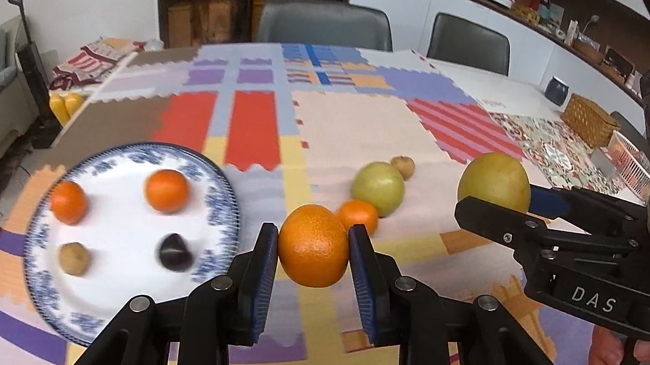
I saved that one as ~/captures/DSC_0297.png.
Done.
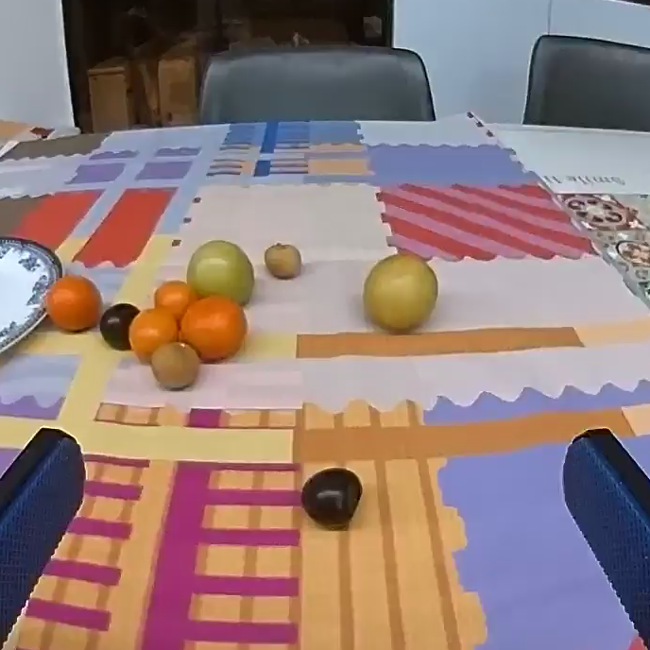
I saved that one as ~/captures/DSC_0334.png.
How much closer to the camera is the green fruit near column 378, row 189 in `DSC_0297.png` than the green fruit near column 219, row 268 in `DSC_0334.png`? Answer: 164 mm
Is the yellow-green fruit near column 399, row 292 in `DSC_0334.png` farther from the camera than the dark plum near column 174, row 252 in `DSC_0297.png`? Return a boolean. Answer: True
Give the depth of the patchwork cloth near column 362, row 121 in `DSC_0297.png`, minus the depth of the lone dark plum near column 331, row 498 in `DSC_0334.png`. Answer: 137 mm
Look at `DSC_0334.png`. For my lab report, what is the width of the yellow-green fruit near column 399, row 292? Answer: 49 mm
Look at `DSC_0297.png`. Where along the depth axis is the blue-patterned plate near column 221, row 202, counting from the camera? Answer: 225 mm
